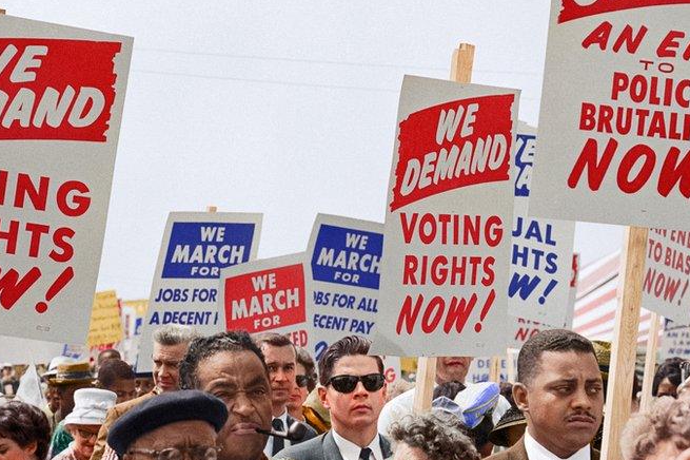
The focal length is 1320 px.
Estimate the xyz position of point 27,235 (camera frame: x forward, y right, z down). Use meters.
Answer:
(6.00, -1.45, 0.03)

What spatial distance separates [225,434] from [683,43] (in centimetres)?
278

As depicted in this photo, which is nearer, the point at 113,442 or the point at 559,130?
the point at 113,442

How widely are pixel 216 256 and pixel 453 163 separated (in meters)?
5.52

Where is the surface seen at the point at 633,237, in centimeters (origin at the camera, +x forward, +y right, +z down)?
(570, 123, 3)

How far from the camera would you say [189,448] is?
4.06 meters

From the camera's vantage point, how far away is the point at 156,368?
28.0ft

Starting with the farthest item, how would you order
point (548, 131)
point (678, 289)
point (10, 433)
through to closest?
point (678, 289), point (10, 433), point (548, 131)

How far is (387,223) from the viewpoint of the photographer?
7988mm

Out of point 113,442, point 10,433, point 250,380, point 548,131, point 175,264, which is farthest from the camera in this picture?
point 175,264

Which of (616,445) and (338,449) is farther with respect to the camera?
(338,449)

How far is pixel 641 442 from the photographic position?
366 cm

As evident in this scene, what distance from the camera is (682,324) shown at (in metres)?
10.4

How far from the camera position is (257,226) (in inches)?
537

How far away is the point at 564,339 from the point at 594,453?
51 centimetres

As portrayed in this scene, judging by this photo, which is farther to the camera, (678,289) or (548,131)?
(678,289)

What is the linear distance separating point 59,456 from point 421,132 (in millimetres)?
3030

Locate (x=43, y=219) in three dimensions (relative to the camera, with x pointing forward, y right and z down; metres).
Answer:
(6.01, -1.38, -0.05)

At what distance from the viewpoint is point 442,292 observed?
26.2ft

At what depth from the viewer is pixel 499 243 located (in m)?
8.18

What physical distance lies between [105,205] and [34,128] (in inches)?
19.8

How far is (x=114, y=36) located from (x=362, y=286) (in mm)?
6772

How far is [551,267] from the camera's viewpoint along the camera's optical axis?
35.3ft
